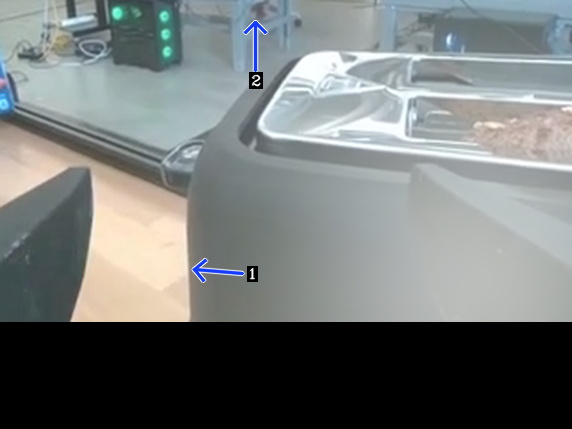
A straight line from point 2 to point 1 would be 387 cm long.
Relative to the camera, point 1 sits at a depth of 18 cm.
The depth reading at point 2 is 391 cm.
